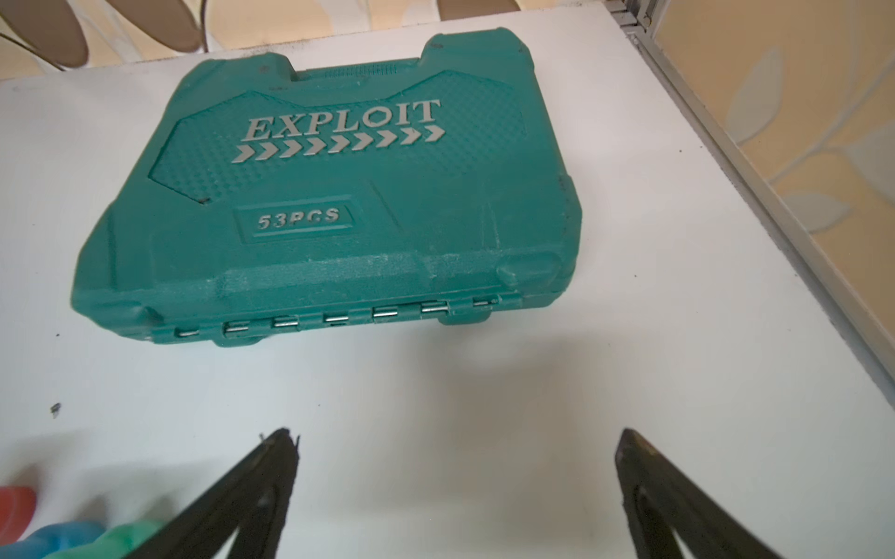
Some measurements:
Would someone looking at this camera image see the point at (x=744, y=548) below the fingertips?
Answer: Yes.
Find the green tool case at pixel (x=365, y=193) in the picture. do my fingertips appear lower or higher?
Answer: Lower.
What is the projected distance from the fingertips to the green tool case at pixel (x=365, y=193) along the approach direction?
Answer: Roughly 10.1 centimeters.
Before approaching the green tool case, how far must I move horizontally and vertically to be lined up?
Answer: 4.8 centimeters to the left, 5.0 centimeters up.
